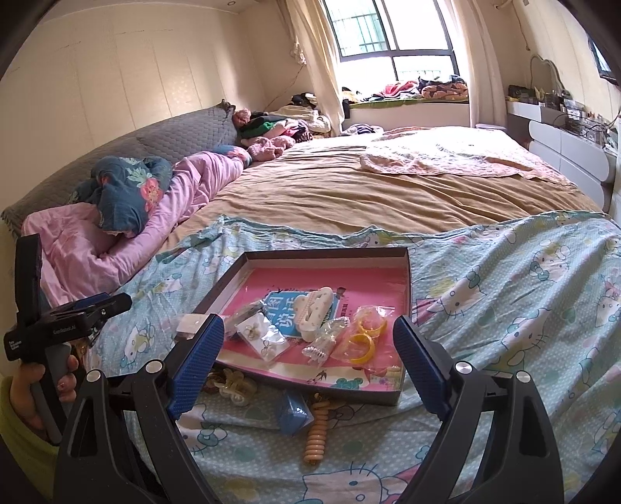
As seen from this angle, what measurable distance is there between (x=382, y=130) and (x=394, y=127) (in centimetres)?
28.7

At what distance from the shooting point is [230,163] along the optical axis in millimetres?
1209

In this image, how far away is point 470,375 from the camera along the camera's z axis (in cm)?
6.3

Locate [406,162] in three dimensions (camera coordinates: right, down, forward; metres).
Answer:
(0.352, -0.334, 0.762)

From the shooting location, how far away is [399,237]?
0.42m

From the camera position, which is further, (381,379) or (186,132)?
(186,132)

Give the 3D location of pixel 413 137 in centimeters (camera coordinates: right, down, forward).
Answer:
(60.4, -67.7, 114.7)

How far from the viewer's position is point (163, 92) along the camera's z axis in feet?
4.60

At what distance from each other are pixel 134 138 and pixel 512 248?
6.560 feet

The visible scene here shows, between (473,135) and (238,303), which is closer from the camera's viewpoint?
(238,303)

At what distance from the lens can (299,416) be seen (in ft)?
0.59

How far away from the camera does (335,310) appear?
0.32 m

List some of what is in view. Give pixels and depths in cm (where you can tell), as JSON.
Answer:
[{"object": "blue packet", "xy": [295, 413], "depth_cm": 18.0}, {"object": "orange spiral hair tie", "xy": [315, 434]}, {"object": "cream hair clip", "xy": [313, 312], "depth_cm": 29.3}]

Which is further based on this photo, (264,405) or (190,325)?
(190,325)

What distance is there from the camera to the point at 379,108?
2296mm

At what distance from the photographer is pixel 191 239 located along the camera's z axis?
66.5 centimetres

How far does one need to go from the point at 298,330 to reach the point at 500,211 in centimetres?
49.0

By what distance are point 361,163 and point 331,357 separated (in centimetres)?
75.0
